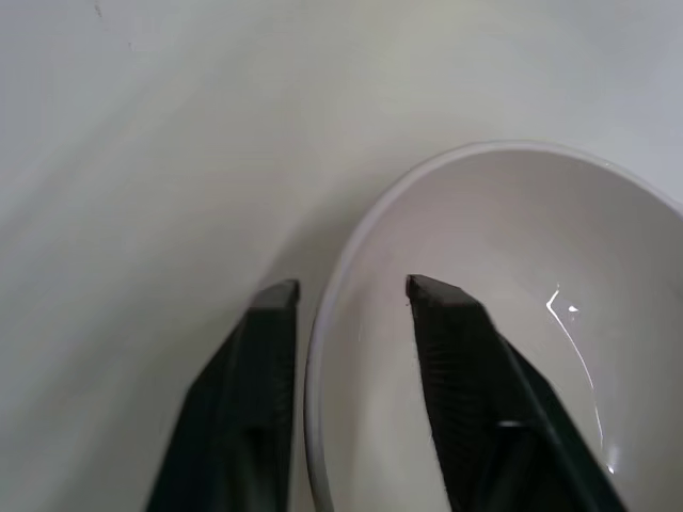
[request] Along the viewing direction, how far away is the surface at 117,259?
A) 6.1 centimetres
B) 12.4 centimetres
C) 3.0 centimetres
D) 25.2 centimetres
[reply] B
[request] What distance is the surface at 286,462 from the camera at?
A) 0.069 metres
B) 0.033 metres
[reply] A
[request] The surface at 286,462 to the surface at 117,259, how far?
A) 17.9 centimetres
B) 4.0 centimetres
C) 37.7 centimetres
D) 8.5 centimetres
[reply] D
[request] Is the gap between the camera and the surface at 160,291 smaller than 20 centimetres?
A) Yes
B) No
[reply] A
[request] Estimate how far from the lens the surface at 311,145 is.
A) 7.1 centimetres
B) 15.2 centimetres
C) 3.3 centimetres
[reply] B
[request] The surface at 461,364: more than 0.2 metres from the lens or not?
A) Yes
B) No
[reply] B
